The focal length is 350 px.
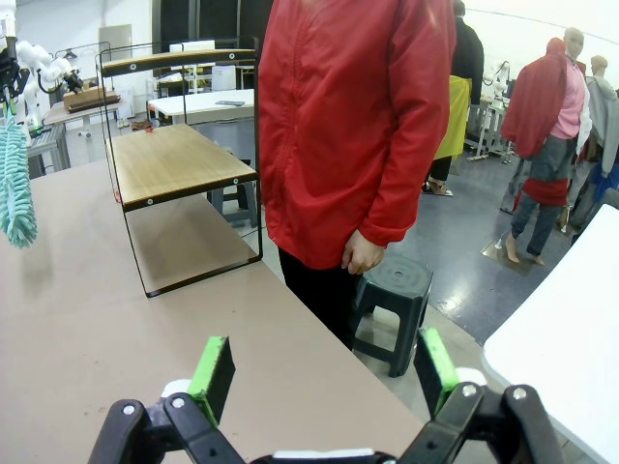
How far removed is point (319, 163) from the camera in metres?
0.691

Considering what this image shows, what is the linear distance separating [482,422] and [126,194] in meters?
0.478

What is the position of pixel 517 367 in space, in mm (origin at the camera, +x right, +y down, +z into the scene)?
(295, 177, 411)

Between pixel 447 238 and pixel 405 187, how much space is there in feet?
6.389

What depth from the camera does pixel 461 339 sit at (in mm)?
1572

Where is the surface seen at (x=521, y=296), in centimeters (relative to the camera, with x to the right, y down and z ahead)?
(130.9, 33.2, 186.4)

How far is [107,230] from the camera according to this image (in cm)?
65.7

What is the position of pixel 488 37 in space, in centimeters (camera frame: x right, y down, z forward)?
(304.5, -349.8, 464.8)

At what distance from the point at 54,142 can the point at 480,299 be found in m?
2.844

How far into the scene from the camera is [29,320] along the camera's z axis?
0.420m

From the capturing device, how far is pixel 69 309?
0.453 m

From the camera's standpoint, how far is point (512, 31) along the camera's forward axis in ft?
14.221

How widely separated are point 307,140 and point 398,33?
27.7 cm

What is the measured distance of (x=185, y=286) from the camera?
20.76 inches

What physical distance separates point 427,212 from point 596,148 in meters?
1.606

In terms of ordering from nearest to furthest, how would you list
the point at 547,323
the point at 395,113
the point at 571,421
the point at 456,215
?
the point at 571,421 → the point at 547,323 → the point at 395,113 → the point at 456,215

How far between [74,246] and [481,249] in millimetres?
2405

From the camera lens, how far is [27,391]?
0.316 m

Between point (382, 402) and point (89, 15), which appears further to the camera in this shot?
point (89, 15)

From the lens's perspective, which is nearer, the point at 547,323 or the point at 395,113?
the point at 547,323

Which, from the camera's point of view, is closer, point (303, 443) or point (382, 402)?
point (303, 443)

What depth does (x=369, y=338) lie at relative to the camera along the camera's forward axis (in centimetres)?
150.6

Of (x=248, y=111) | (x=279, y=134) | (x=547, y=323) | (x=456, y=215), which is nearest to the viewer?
(x=547, y=323)
